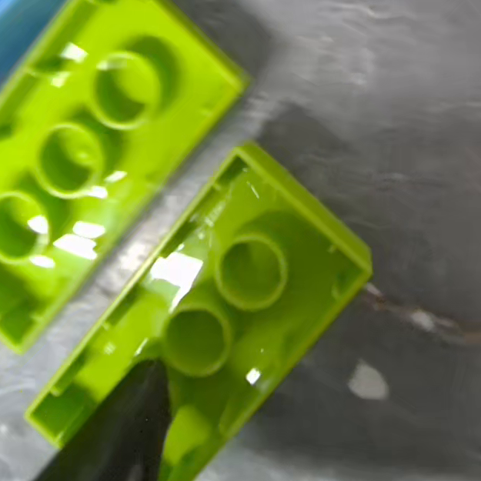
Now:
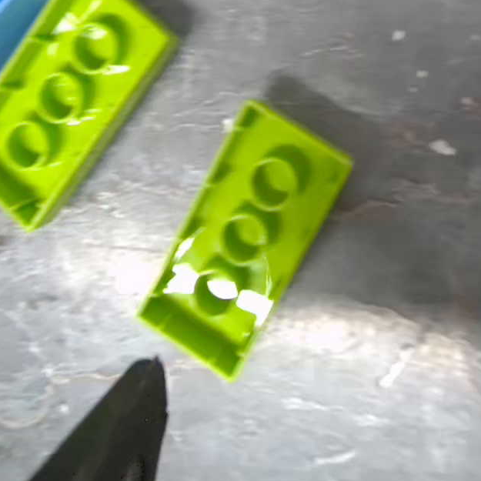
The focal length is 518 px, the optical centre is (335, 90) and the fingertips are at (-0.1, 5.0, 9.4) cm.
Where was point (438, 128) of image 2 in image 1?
out of view
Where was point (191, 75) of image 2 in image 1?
[260, 127]
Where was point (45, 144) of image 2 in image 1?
[45, 224]
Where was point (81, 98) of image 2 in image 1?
[102, 160]
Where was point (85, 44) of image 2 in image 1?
[112, 80]
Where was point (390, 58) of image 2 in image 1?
out of view
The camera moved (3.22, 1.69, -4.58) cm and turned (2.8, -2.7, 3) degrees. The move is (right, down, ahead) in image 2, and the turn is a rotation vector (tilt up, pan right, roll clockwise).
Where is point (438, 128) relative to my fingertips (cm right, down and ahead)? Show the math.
In image 1: out of view, so can't triangulate
Estimated depth ≈ 14.2 cm
Right of the camera = (x - centre x) · depth / focal length = (438 - 335) · 14.2 / 518 = 2.8 cm
Down from the camera = (y - centre y) · depth / focal length = (128 - 90) · 14.2 / 518 = 1.0 cm
From the fingertips = (right, down, depth) - fingertips = (2.8, 1.0, 14.2) - (-0.1, 5.0, 9.4) = (2.9, -4.0, 4.8) cm
Between the fingers? no
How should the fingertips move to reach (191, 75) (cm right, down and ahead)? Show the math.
In image 1: (260, 127)
Lens distortion: small
Corrected for the turn = (260, 127) rotated by (-2.8, 2.7, -3) degrees = (287, 156)
Parallax in x = 287 - 191 = 96 px
Pixels from centre = 287 - 335 = -48 px
Depth = (focal length · move right - pixels from centre · move ahead) / parallax = (518 · 3.22 - (-48) · (-4.58)) / 96 = (1667.96 - 219.84) / 96 = 1448.12 / 96 = 15.1 cm
Right of the camera = (x - centre x) · depth / focal length = (191 - 335) · 15.1 / 518 = -4.2 cm
Down from the camera = (y - centre y) · depth / focal length = (75 - 90) · 15.1 / 518 = -0.4 cm
From the fingertips = (right, down, depth) - fingertips = (-4.2, -0.4, 15.1) - (-0.1, 5.0, 9.4) = (-4.1, -5.4, 5.7) cm
Between the fingers? no
